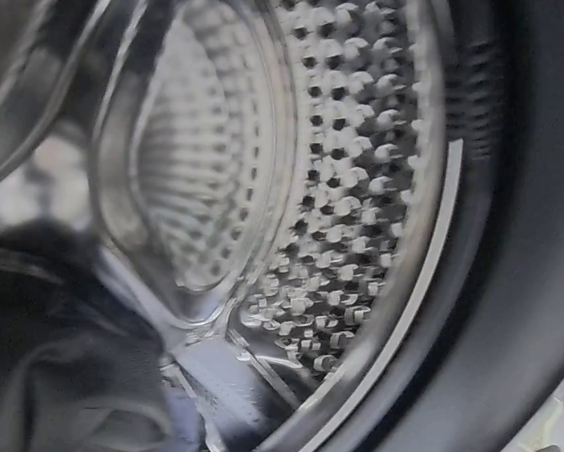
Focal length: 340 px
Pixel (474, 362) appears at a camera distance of 13.6 cm.
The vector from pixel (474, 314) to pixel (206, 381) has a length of 25.7 cm.
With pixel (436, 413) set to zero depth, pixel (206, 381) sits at 16.5 cm.
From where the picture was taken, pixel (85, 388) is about 12.7 cm away.
